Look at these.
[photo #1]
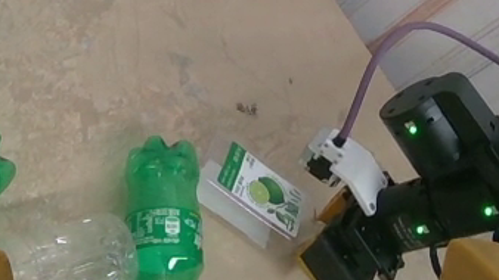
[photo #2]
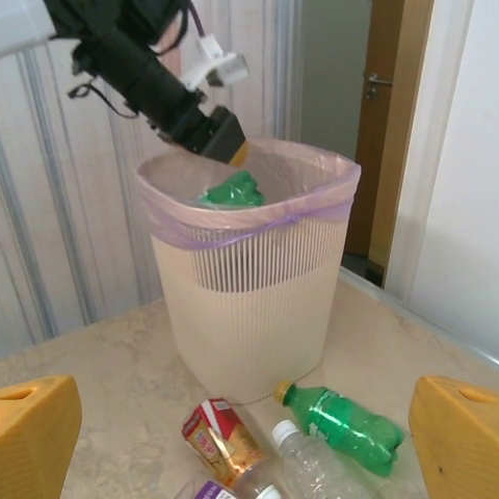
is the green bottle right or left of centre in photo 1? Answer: Left
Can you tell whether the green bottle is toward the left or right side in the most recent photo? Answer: Right
